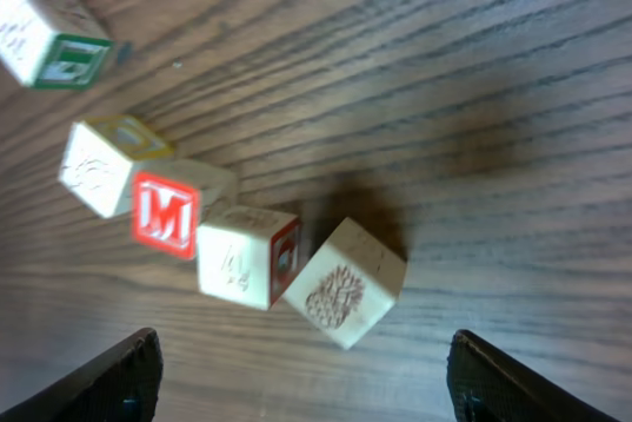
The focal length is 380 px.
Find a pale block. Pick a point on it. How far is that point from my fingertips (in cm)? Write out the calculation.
Where the fingertips would meet: pixel (301, 351), depth ~ 9.5 cm
Pale block: pixel (113, 147), depth ~ 14.8 cm
Forward = object depth - fingertip depth = 14.8 - 9.5 = 5.3 cm
Right of the fingertips ~ -7.3 cm
Down from the fingertips ~ -5.9 cm
Total distance = sqrt(forward**2 + right**2 + down**2) = sqrt(5.3**2 + (-7.3)**2 + (-5.9)**2) = 10.8 cm
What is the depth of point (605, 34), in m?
0.107
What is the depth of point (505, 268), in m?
0.136
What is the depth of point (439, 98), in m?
0.128
